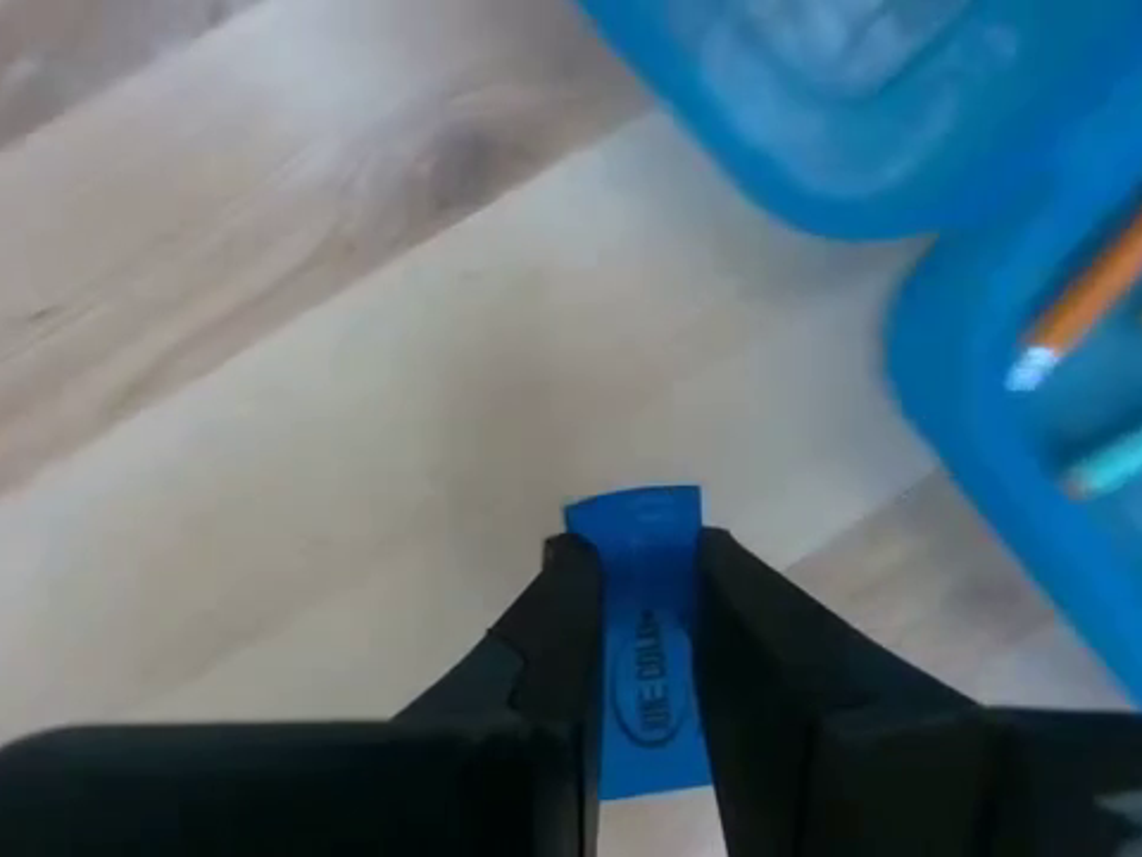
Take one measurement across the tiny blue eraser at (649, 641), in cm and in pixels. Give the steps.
Real size ≈ 4.1 cm
Edge pixels: (631, 491), (668, 791)
Apparent size = √((668 - 631)² + (791 - 491)²) = 302 px
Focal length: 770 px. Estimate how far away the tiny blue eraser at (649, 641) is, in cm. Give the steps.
Depth = focal length · real size / apparent size = 770 · 4.1 / 302 = 10.5 cm
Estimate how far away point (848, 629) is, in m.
0.075
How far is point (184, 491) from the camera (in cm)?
13.4
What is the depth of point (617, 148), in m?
0.136
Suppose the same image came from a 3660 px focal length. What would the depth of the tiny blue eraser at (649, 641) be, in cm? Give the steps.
Depth = focal length · real size / apparent size = 3660 · 4.1 / 302 = 49.7 cm
